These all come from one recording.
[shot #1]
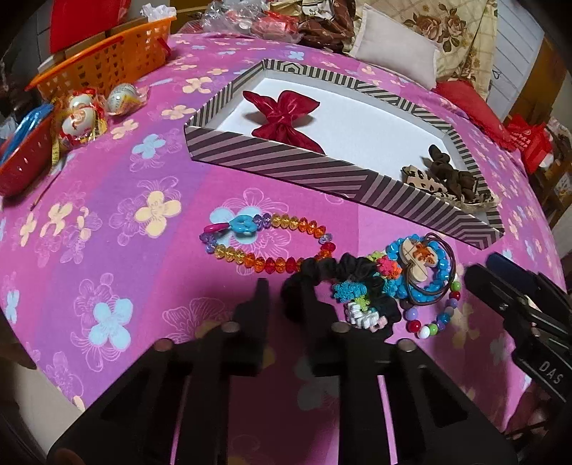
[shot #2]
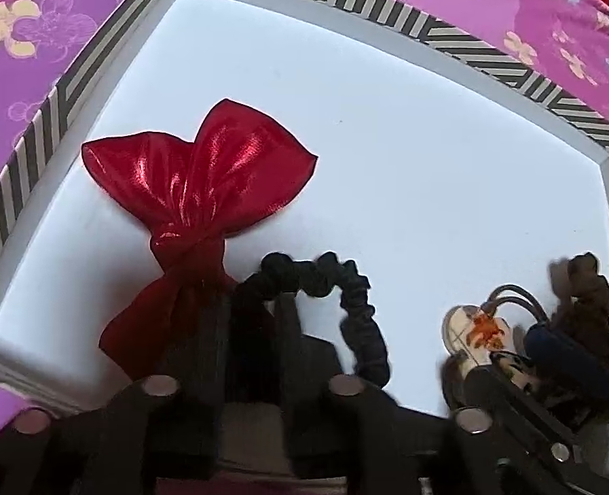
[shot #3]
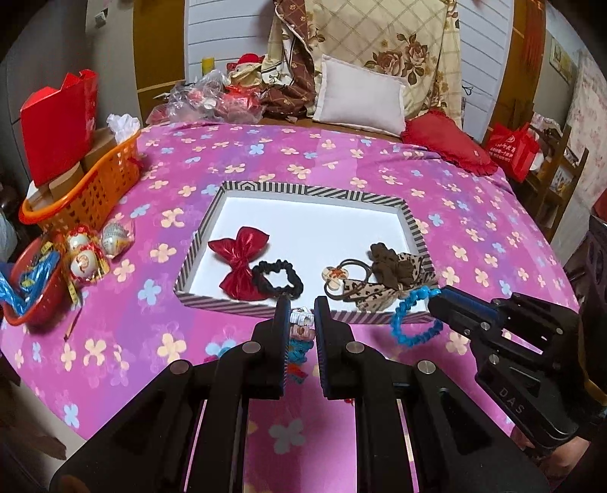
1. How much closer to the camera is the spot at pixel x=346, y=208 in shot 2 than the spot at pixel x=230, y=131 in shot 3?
47.4 centimeters
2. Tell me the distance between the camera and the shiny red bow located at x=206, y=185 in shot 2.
14.2 centimeters
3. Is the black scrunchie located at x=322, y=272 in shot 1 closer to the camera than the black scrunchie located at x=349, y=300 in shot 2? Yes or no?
Yes
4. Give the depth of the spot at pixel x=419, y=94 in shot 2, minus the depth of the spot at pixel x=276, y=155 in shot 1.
6.8 centimeters
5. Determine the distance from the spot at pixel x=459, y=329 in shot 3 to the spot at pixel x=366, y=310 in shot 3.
14.6 centimeters
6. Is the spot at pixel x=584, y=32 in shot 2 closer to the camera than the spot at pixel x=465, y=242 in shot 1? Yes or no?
No
